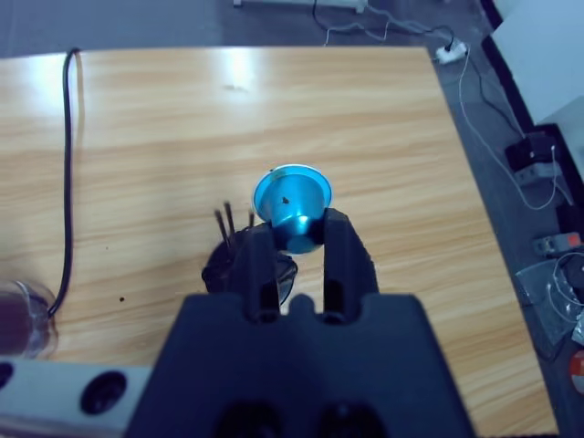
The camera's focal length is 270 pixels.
What is the distance between the camera and point x=272, y=48? -> 45 centimeters.
Could you check if point x=229, y=71 is closer to the camera than 100 centimeters? -> Yes.
Point x=315, y=39 is how far from the camera? -> 145 centimeters.
I'd like to know the distance between point x=453, y=67 and point x=512, y=255. -> 116 centimeters.
Work out how far point x=182, y=231 is from the camera's viewpoint. -> 35 centimeters.
Checking: how far is point x=512, y=255 from my camera right now? -> 138 centimeters.
is point x=567, y=51 closer than 54 centimeters to the camera -> No.
What depth would a depth sensor at the camera report for point x=453, y=67? -> 163 centimeters.
